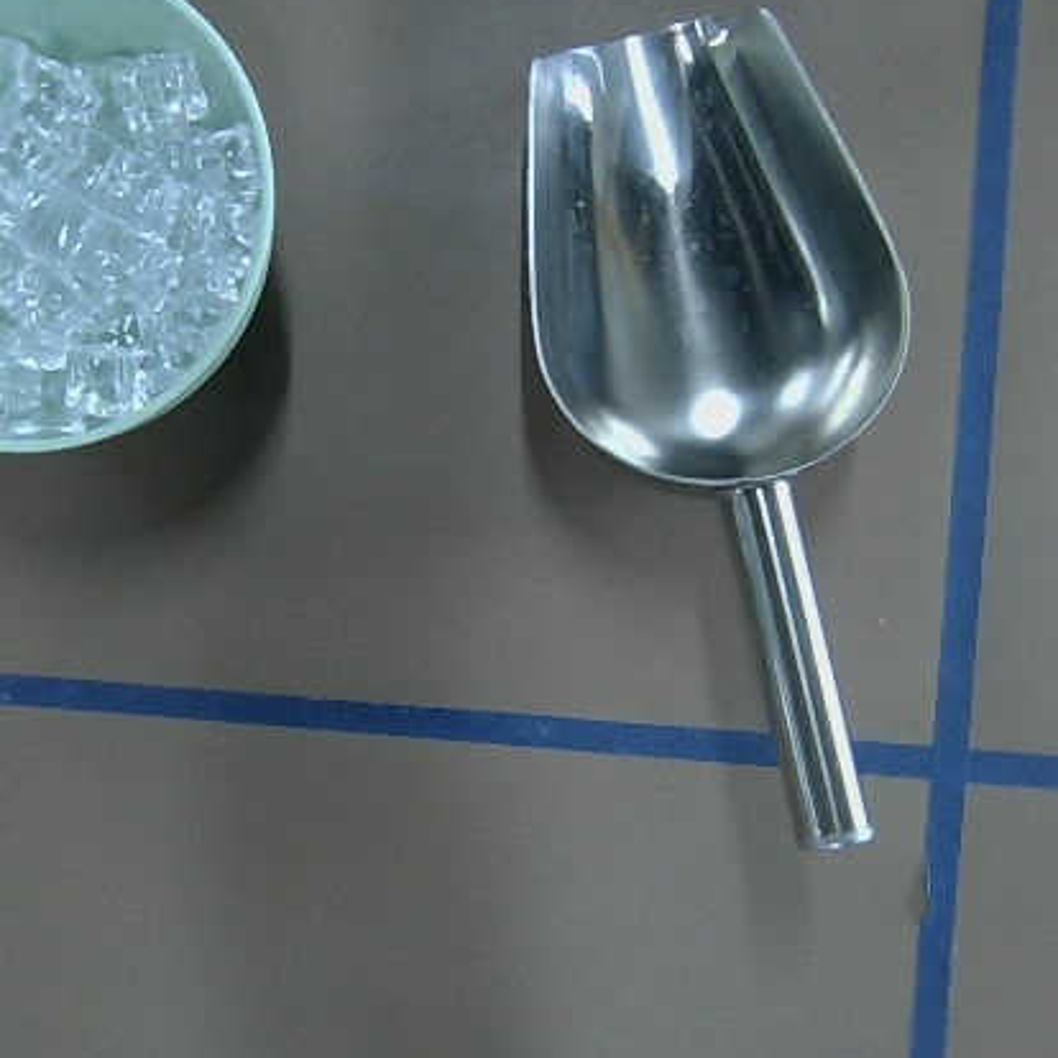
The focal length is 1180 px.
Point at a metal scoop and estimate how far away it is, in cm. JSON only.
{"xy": [719, 290], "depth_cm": 32.9}
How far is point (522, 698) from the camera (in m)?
0.36
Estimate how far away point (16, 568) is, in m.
0.37
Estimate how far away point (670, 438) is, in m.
0.32
